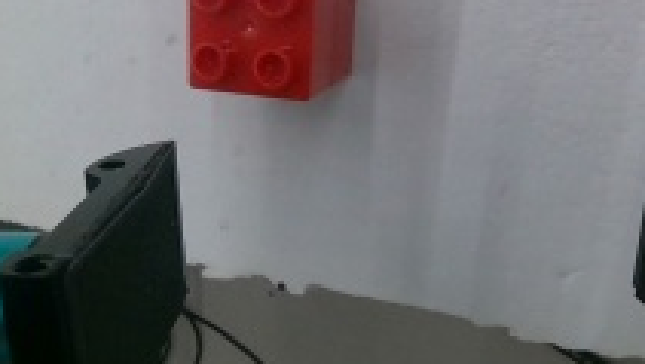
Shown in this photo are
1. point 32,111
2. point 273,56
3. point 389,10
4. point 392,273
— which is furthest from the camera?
point 32,111

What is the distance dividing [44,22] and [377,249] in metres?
0.129

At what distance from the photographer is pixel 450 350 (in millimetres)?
798

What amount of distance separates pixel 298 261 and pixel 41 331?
5.66 inches

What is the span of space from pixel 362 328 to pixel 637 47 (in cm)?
70.2

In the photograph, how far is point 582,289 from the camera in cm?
18.8

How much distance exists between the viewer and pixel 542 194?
7.21 inches

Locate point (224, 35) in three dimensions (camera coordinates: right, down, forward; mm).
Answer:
(-23, -35, 155)

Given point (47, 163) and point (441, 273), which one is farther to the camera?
point (47, 163)

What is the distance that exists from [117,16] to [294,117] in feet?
0.212

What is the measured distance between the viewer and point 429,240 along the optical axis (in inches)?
7.76

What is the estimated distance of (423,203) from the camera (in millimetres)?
194

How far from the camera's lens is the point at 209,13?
15.2 cm

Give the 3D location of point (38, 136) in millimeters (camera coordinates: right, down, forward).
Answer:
(-96, -16, 228)

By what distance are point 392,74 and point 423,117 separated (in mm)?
15

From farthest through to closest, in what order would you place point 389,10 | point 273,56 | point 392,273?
1. point 392,273
2. point 389,10
3. point 273,56

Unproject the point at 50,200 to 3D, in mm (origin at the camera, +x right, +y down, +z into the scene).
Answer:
(-94, 6, 235)

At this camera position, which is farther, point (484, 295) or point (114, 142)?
point (114, 142)

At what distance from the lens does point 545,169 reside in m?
0.181

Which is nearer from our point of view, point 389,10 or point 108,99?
point 389,10

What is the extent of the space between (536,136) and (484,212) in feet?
0.087

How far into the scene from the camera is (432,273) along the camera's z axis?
200 mm

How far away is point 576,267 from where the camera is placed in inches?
7.35
